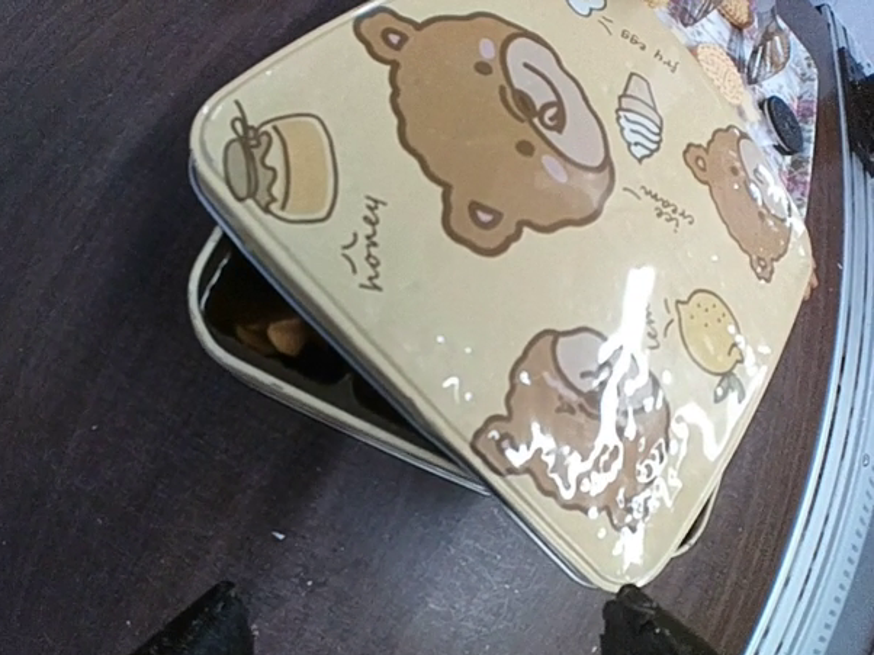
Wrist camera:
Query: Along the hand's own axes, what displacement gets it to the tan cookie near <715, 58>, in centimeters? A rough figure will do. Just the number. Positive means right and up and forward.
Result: [18, 17, 23]
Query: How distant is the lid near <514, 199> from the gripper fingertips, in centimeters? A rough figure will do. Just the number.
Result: 11
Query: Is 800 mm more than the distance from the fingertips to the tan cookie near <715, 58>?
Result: yes
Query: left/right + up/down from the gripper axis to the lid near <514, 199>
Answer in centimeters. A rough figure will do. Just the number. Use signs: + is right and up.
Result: [2, 8]
